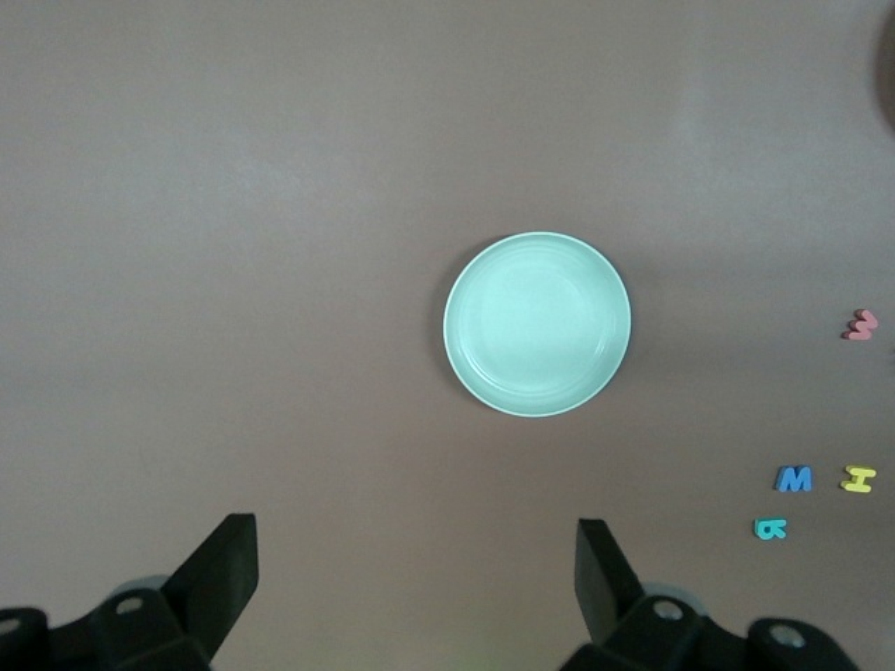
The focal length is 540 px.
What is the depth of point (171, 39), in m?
0.527
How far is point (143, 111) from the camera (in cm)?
53.9
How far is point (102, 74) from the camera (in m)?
0.532
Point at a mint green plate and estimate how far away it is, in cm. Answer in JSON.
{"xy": [539, 308], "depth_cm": 59.1}
